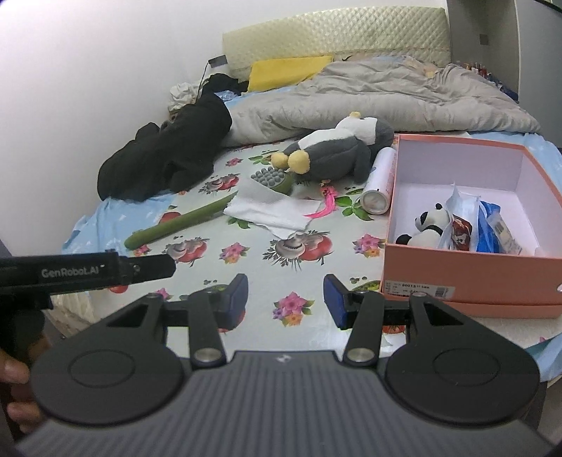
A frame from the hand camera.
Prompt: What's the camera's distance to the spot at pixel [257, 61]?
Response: 183.1 cm

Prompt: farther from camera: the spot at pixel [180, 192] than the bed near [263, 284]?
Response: yes

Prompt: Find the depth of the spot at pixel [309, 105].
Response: 82.8 cm

